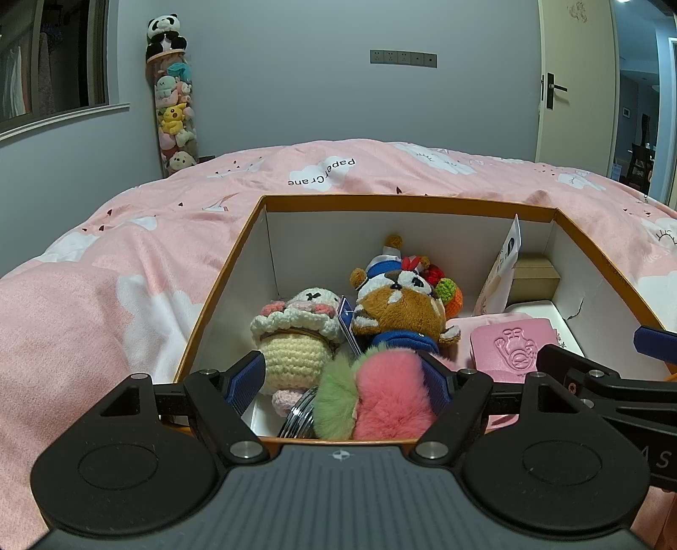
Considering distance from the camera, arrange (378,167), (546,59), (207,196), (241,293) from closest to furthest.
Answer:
(241,293) < (207,196) < (378,167) < (546,59)

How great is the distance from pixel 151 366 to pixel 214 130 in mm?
2112

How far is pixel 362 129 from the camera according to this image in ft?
6.046

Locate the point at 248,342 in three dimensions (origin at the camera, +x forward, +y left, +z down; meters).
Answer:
(0.219, 0.066, 0.043)

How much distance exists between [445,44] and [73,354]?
87.71 inches

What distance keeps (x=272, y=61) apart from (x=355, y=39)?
540mm

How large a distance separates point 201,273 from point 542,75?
2.338 metres

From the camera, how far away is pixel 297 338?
19.5 cm

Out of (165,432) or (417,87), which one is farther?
(417,87)

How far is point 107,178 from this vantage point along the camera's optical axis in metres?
1.307

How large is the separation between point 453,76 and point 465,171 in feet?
4.454

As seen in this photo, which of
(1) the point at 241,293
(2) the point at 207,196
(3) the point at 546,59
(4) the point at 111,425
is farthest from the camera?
(3) the point at 546,59

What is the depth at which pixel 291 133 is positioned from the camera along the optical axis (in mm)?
1868

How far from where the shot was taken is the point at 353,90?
171.7cm

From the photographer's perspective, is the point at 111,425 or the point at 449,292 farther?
the point at 449,292

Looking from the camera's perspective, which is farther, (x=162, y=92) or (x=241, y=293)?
(x=162, y=92)

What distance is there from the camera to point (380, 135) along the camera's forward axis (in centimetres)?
185.4

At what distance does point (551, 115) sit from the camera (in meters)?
1.563

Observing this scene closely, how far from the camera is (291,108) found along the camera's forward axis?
1.787 metres

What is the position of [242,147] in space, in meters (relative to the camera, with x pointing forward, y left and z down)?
(1.922, 0.656, -0.907)

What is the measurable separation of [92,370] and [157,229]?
0.292 meters

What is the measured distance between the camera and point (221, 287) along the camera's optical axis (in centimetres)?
17.4

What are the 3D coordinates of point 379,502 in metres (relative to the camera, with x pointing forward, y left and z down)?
(0.047, -0.007, 0.040)
